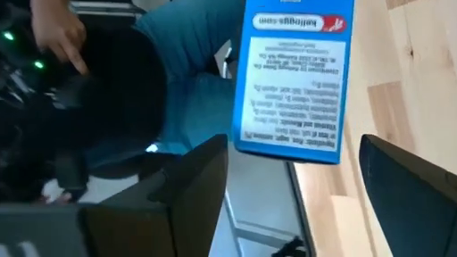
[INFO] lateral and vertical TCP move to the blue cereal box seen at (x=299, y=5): 1 mm right, then 50 mm up
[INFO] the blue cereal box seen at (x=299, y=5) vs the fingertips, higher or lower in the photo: higher
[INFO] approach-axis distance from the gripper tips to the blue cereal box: 18 mm
